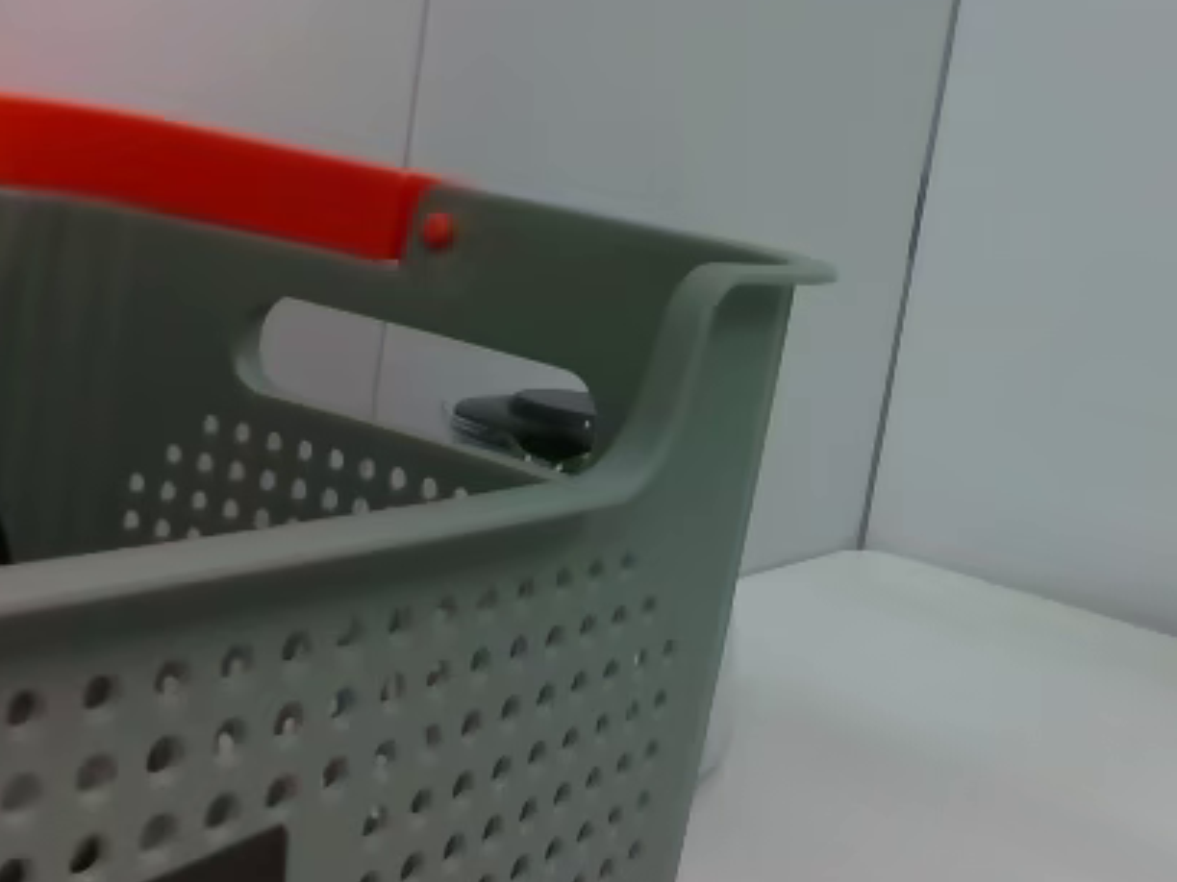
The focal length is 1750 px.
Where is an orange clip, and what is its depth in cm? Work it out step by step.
Location: (151, 154)
Opposite edges: (149, 208), (163, 120)
Size in the image = √((163 - 149)² + (208 - 120)²) = 89 px
Actual size ≈ 2.3 cm
Distance = focal length · actual size / size in the image = 1750 · 2.3 / 89 = 45.2 cm
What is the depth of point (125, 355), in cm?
46.5
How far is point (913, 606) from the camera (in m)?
0.863
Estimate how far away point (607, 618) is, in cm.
30.9
